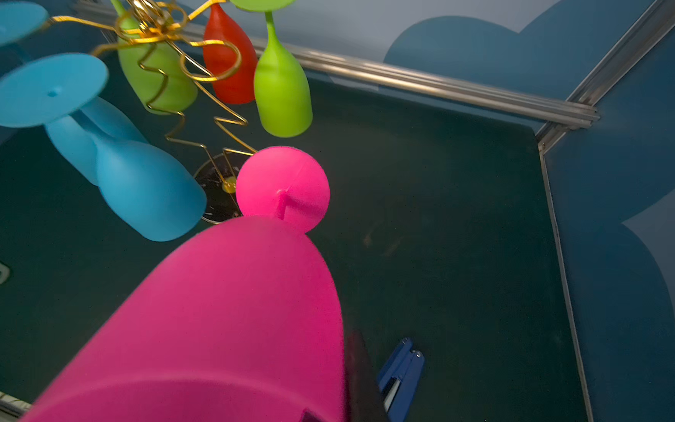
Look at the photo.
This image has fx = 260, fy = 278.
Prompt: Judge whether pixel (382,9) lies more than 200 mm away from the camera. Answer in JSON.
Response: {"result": true}

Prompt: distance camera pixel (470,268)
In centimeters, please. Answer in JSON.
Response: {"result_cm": 44.4}

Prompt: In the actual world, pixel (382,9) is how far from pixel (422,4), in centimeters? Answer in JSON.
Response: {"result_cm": 7.7}

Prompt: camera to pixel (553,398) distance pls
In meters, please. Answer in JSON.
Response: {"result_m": 0.365}

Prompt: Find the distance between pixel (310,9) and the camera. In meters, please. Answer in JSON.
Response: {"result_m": 0.541}

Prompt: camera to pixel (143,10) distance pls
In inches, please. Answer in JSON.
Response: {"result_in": 9.3}

